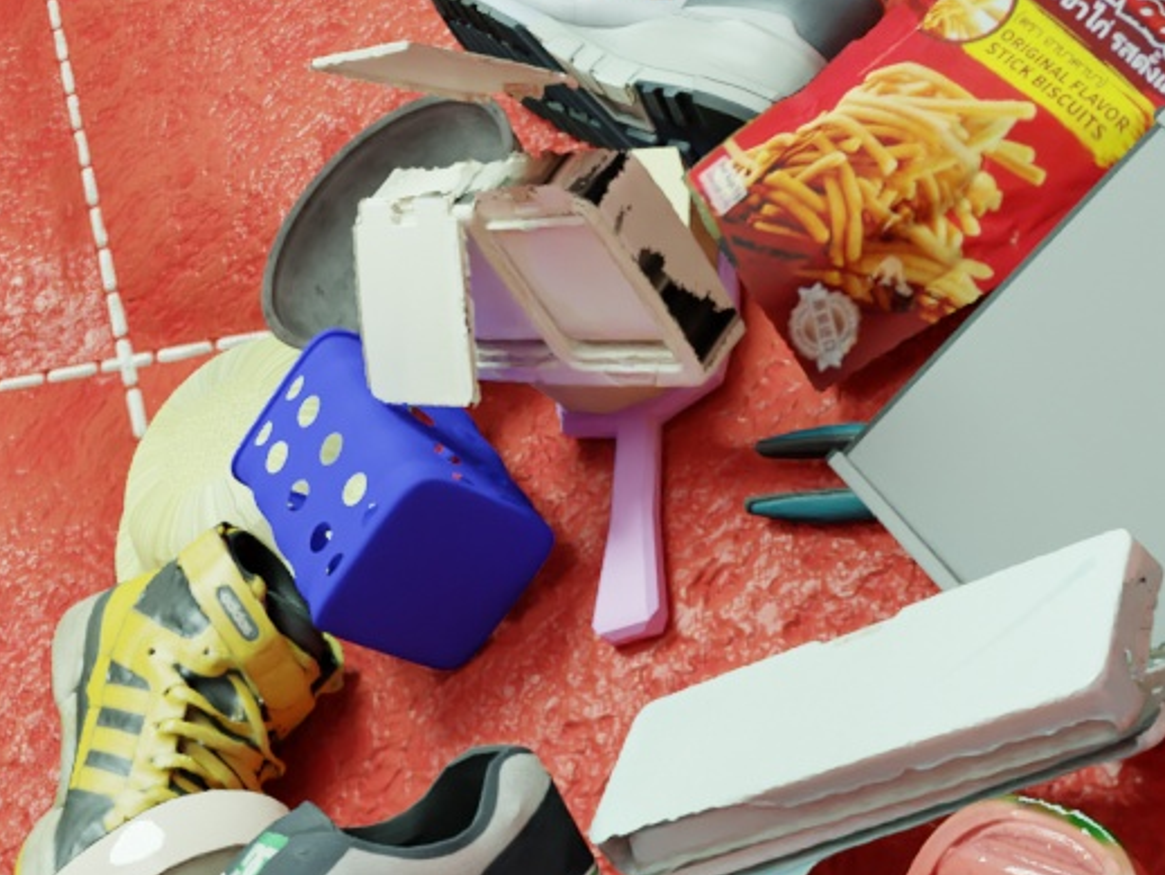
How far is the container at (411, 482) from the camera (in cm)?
85.3
